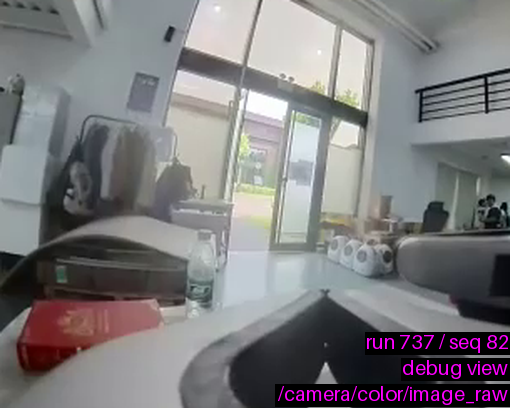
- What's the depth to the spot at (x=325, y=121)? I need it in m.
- ~4.18 m
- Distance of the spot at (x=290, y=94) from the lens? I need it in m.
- ~3.87 m
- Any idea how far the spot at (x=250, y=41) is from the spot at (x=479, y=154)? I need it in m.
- ~5.29 m
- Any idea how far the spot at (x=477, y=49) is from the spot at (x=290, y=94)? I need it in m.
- ~3.97 m
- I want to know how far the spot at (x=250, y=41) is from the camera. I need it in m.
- ~3.55 m
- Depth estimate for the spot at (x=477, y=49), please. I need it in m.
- ~3.13 m
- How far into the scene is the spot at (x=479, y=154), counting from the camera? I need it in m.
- ~4.08 m
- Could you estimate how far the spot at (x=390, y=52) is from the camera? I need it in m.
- ~4.22 m
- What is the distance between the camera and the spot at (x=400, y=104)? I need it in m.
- ~4.41 m
